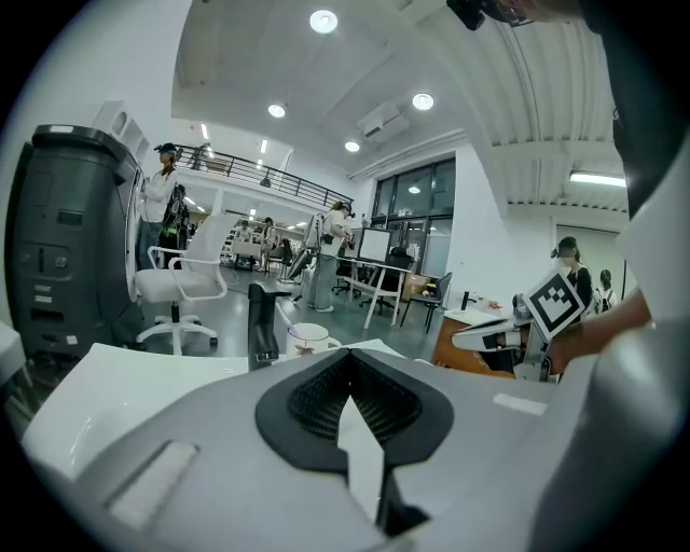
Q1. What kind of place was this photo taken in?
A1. A large indoor workspace

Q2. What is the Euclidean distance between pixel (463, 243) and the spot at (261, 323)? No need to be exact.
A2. 4.3 m

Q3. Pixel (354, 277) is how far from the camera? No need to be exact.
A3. 2.5 m

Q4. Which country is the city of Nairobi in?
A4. Nairobi is in Kenya.

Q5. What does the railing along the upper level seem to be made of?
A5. The railing seems to be made of metal.

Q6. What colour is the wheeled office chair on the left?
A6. The wheeled office chair is white.

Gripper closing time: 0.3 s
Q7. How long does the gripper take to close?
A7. The gripper takes 0.3 s to close.

